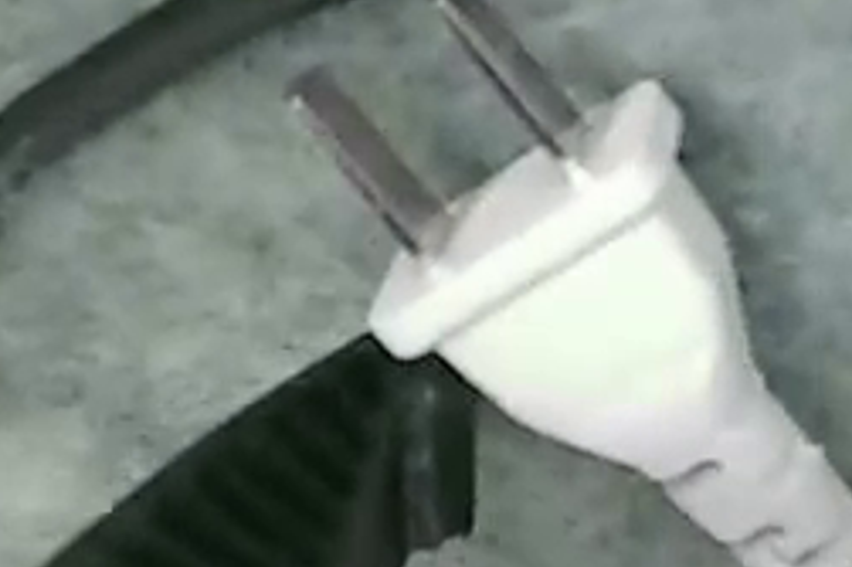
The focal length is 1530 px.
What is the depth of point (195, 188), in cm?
10.9
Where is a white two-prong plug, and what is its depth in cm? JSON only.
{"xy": [571, 283], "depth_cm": 9.7}
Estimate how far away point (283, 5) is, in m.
0.098
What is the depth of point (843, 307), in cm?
10.7
